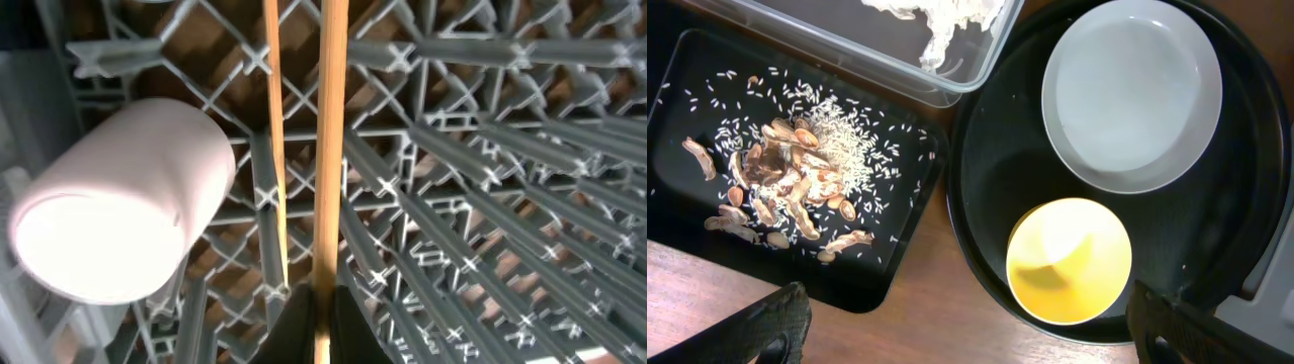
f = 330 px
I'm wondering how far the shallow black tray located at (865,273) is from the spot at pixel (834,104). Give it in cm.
Best guess: 16.6 cm.
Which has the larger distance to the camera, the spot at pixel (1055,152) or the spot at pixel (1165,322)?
The more distant is the spot at pixel (1055,152).
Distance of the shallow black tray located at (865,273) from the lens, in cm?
32.6 cm.
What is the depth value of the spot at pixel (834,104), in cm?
About 30.5 cm from the camera.
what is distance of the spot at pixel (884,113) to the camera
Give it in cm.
Looks like 31.1 cm.
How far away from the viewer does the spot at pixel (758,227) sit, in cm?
About 30.9 cm.
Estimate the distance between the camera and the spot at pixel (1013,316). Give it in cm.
33.9 cm from the camera.
